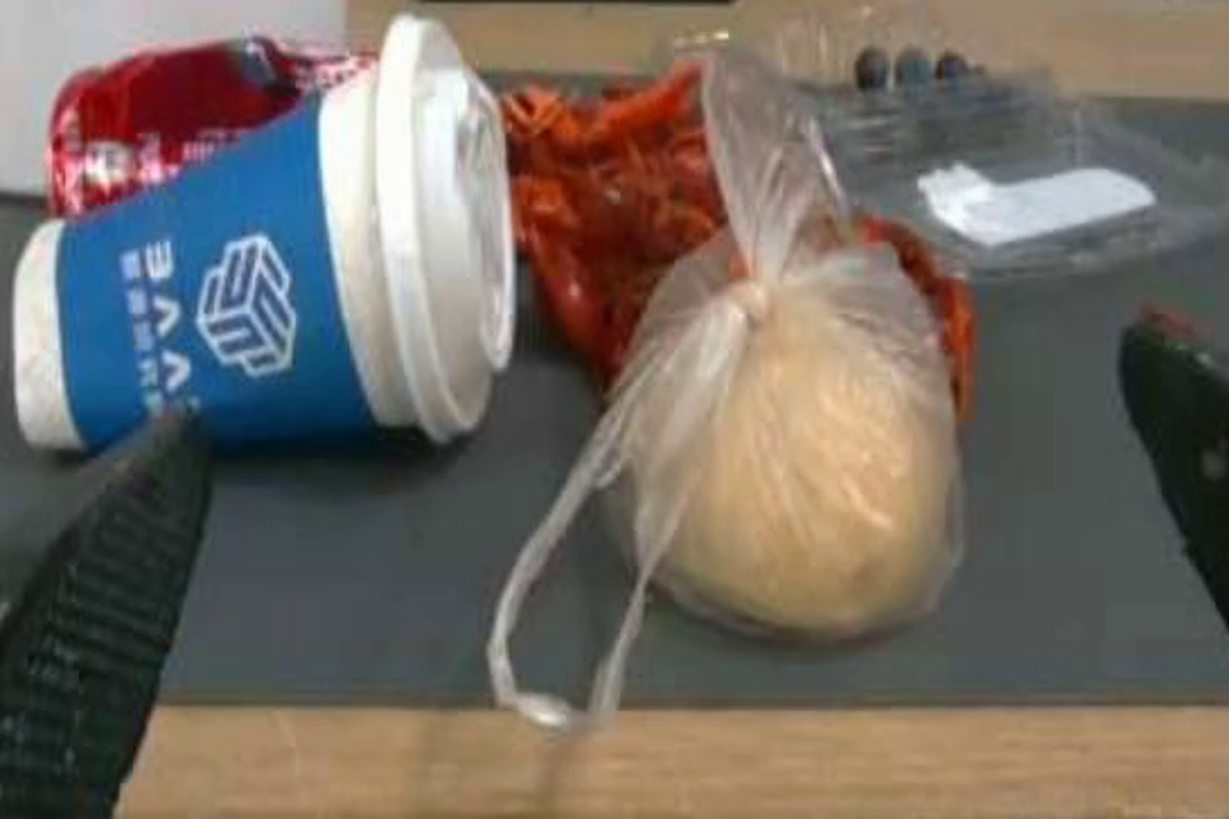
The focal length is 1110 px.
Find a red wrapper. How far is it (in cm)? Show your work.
Location: (140, 118)
Edges: (50, 154), (334, 50)
Span in pixels = √((334 - 50)² + (154 - 50)²) = 302 px
Physical span ≈ 9.3 cm
Distance = focal length × physical span / span in pixels = 1110 × 9.3 / 302 = 34.2 cm
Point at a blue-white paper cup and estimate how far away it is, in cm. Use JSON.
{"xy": [314, 287], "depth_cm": 27.6}
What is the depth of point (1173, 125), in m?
0.591
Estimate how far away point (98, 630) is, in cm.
9.3
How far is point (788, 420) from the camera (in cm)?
25.4
